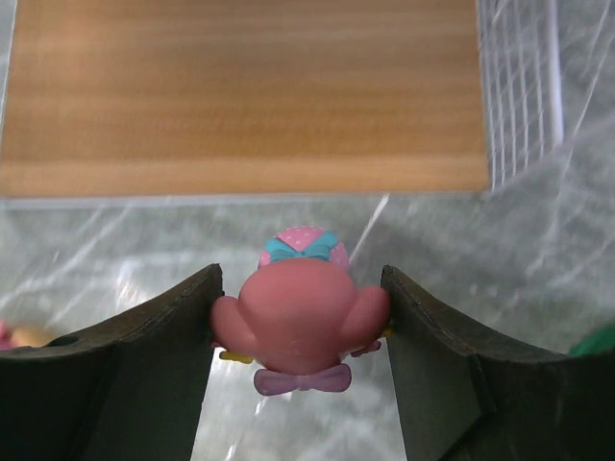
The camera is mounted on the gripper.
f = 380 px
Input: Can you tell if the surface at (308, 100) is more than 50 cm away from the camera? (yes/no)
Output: no
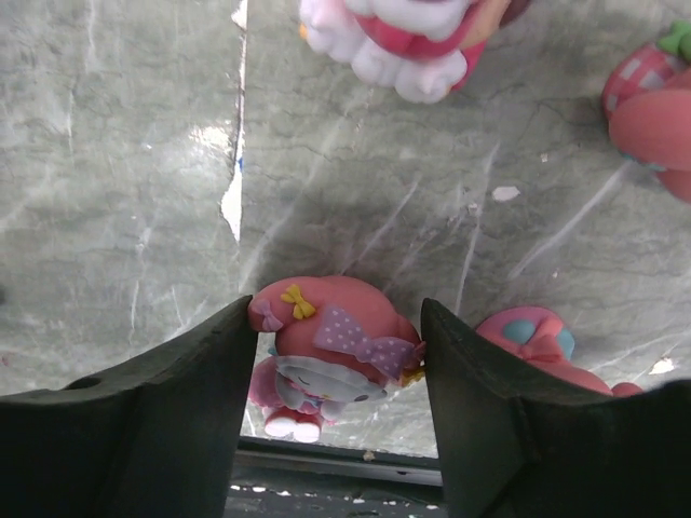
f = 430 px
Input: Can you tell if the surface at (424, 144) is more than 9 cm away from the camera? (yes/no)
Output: yes
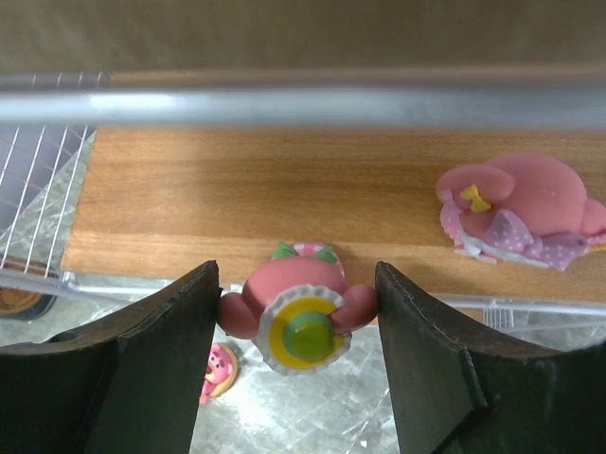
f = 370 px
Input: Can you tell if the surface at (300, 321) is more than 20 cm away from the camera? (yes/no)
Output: no
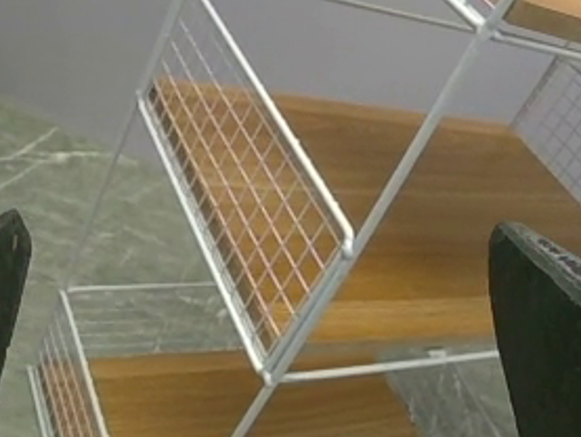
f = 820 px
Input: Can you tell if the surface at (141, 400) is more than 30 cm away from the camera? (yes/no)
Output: yes
